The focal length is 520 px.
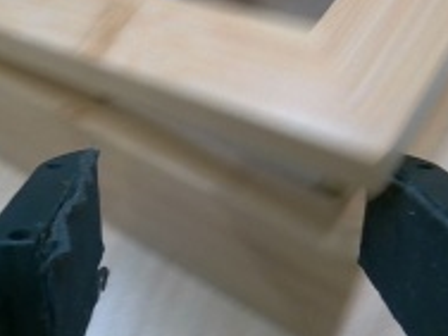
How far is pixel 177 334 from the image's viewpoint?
178mm

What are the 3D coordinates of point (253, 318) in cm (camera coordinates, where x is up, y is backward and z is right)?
(-5.3, -17.9, 1.0)

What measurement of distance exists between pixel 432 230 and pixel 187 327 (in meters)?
0.115

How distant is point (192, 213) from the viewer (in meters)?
0.142

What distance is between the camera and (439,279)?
83 millimetres

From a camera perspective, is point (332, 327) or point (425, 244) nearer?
point (425, 244)

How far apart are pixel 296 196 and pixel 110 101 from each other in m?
0.056

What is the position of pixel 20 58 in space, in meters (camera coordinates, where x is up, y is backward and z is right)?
(0.030, -0.141, -0.056)

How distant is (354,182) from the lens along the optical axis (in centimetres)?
9.4

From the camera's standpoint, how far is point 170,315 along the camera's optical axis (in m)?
0.182

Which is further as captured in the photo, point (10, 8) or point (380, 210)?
point (10, 8)

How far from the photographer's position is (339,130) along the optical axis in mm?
101

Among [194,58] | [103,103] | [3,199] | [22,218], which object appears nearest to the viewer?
[22,218]

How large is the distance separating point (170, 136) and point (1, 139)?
100 millimetres

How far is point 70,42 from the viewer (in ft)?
0.410

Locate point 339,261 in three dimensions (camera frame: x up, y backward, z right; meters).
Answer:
(-0.018, -0.102, 0.023)

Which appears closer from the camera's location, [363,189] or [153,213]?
[363,189]

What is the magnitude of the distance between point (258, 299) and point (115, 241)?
0.066 metres

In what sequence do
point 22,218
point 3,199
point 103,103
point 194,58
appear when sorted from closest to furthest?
1. point 22,218
2. point 194,58
3. point 103,103
4. point 3,199

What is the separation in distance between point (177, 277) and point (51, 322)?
11.5cm

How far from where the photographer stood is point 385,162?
9.0 centimetres

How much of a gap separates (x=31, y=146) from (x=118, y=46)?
0.078m

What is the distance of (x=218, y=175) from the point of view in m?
0.125
